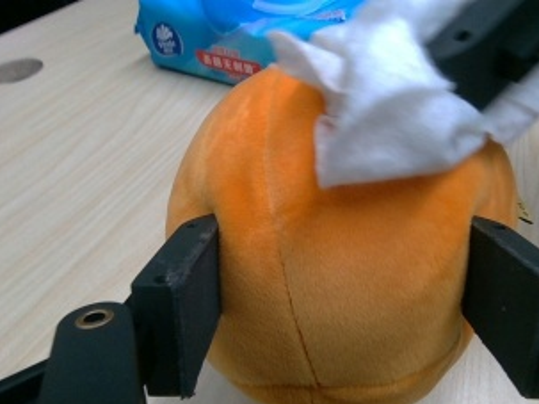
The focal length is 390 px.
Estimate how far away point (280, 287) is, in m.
0.079
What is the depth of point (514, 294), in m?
0.074
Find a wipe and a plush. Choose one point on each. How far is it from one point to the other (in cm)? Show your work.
Wipe: pixel (401, 129), depth ≈ 8.0 cm
Plush: pixel (344, 335), depth ≈ 7.9 cm
Offset across the image ≈ 4.4 cm
Depth offset = 8.0 − 7.9 = 0.1 cm
Total distance = √(offset across the image² + depth offset²) = √(4.4² + 0.1²) = 4.4 cm
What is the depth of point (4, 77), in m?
0.350
